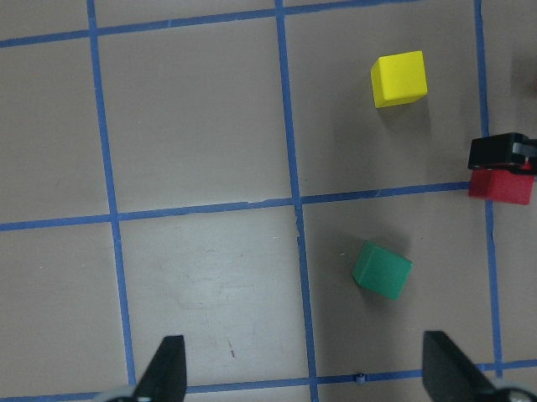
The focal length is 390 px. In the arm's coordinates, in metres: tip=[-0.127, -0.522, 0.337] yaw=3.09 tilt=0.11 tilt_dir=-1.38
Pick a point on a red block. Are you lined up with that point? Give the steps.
Red block: pixel (502, 186)
Where the gripper would land: (290, 244)
Error right in the picture ≈ 0.240 m
Error up in the picture ≈ 0.067 m
Picture right, in the arm's axes = (cos(yaw), sin(yaw)) = (cos(3.09), sin(3.09)) = (-0.999, 0.052)
Picture up, in the arm's axes = (-sin(yaw), cos(yaw)) = (-0.052, -0.999)
Move = error right × picture right + error up × picture up = 0.240 × (-0.999, 0.052) + 0.067 × (-0.052, -0.999) = (-0.243, -0.054) m
New position = tip + move = (-0.127, -0.522) + (-0.243, -0.054) = (-0.370, -0.576) m
Length of the move = √((-0.243)² + (-0.054)²) = 0.249 m
Lined up (within 0.02 m)? 0.249 ≥ 0.02, so no
